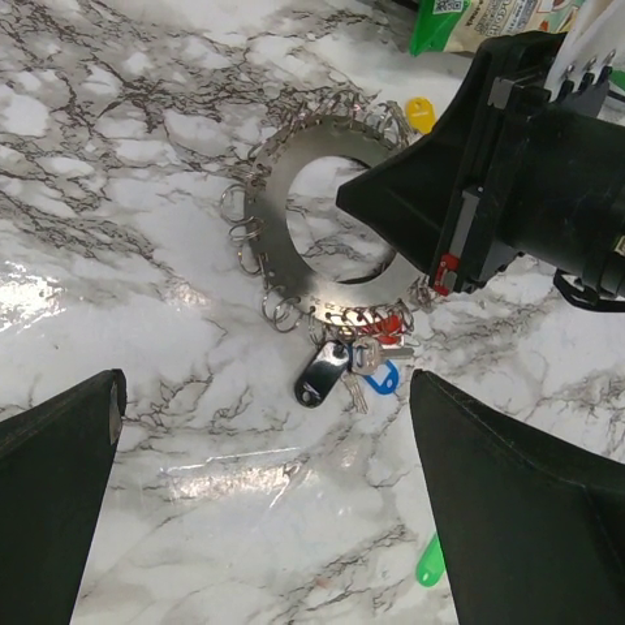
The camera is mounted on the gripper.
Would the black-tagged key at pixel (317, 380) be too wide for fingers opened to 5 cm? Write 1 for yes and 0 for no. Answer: 0
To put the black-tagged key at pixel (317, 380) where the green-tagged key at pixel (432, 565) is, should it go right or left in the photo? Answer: right
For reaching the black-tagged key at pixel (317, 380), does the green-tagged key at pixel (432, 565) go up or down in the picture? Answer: up
